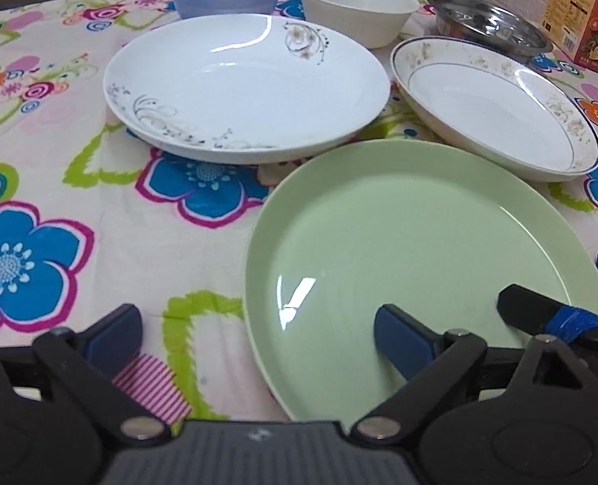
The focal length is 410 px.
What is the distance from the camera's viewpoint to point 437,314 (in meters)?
0.17

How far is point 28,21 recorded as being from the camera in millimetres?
330

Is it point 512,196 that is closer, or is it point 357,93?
point 512,196

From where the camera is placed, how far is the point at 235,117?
9.34 inches

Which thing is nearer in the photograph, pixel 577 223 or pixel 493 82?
pixel 577 223

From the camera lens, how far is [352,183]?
20.3cm

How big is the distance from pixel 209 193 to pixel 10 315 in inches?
4.50

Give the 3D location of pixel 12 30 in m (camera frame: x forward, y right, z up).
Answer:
(0.316, -0.316, 0.232)

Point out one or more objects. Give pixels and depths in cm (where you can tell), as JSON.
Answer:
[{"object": "green plate", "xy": [413, 243], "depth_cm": 19.0}, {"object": "white bowl", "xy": [355, 7]}, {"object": "steel dish", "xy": [489, 23], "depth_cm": 36.1}]

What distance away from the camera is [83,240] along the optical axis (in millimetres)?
170

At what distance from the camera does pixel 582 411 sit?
5.8 cm

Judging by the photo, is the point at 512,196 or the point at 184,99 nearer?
the point at 512,196

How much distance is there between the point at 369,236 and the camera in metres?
0.19

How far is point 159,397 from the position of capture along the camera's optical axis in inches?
5.26

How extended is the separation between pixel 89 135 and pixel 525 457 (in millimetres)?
253

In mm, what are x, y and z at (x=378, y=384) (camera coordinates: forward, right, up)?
(146, 31, -55)

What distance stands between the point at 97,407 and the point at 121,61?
231 mm

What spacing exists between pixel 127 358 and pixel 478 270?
0.16 metres
